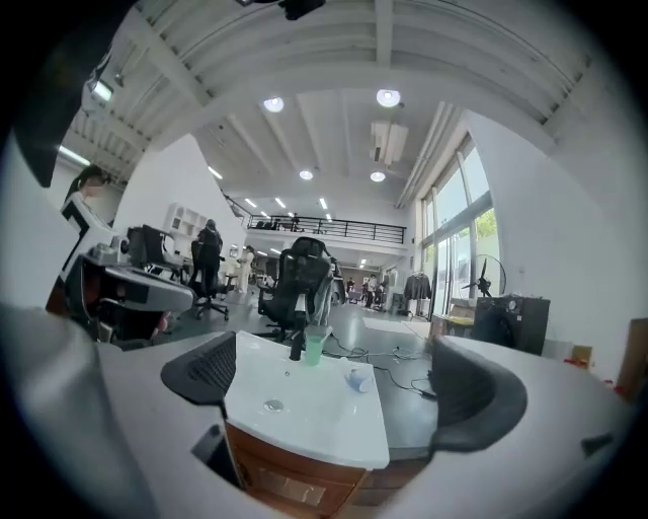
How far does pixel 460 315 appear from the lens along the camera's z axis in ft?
7.180

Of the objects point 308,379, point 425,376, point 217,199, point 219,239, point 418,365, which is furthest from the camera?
point 217,199

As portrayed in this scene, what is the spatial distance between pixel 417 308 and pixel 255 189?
9.962 m

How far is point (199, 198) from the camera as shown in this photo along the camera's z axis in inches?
131.37

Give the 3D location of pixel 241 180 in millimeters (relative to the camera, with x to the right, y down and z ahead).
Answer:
(-5164, -4885, 7758)

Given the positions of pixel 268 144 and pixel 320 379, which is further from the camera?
pixel 268 144

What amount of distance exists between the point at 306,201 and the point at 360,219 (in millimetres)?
3067

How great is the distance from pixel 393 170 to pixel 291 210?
5610mm

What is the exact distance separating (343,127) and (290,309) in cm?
620.8

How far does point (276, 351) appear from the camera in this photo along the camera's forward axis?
1.951 feet

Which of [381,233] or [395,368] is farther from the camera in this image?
[381,233]

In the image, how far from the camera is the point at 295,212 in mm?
8304

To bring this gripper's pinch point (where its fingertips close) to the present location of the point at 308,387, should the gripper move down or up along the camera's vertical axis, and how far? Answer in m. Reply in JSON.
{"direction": "down", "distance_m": 0.342}

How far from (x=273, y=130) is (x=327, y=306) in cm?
655.0

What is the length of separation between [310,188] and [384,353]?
25.679 feet

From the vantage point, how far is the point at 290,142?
5.421 metres

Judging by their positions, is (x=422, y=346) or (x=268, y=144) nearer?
(x=422, y=346)

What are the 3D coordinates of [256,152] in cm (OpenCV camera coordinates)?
(-333.5, -514.5, 584.0)

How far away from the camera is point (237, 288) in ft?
15.714

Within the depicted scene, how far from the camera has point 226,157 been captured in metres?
6.209

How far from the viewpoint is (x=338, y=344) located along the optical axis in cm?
201.0

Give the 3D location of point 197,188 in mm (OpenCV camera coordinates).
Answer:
(-3569, -2055, 3193)

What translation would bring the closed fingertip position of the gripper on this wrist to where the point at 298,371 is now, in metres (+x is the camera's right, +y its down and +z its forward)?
(-0.103, 0.341, 0.377)

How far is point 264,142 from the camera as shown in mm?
5448

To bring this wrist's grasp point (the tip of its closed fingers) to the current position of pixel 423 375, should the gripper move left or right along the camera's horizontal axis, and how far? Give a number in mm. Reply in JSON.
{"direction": "right", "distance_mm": 1041}

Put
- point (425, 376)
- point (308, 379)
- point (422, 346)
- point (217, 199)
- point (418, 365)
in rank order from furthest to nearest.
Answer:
point (217, 199) > point (422, 346) > point (418, 365) > point (425, 376) > point (308, 379)

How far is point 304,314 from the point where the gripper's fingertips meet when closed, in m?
1.415
